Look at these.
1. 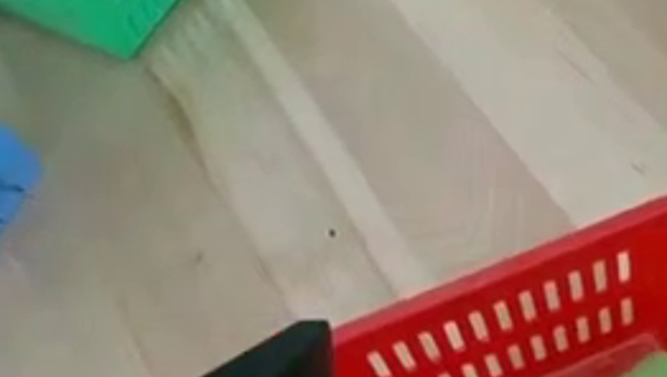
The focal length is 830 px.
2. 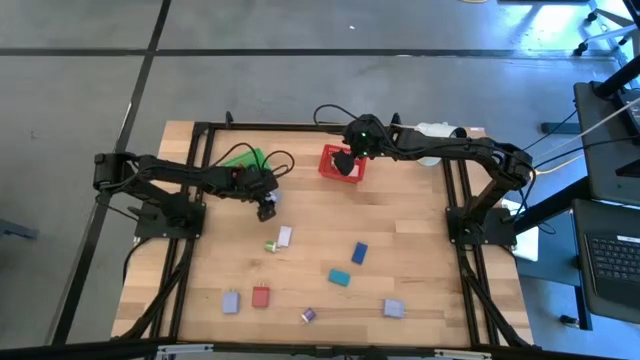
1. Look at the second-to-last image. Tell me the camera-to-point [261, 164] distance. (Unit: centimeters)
approximately 31.0 cm
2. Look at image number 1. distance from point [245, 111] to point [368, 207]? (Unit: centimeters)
approximately 6.6 cm
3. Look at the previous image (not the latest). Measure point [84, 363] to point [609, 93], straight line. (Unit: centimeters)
approximately 20.1 cm
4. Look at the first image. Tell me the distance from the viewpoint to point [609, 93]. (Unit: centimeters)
approximately 28.5 cm
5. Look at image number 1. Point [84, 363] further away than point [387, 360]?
yep
